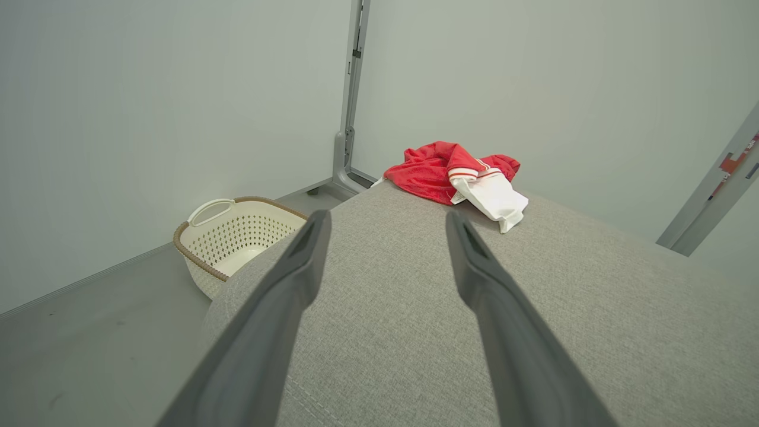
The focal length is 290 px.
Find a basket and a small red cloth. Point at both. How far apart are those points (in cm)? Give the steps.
Basket: at (222, 241), depth ≈ 73.0 cm
Small red cloth: at (417, 175), depth ≈ 44.9 cm
Gap across the image ≈ 47.9 cm
Depth gap = 73.0 − 44.9 = 28.1 cm
Straight-line distance = √(gap across the image² + depth gap²) = √(47.9² + 28.1²) = 55.5 cm
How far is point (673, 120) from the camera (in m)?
0.59
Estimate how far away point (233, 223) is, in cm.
74.2
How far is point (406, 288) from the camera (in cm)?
28.2
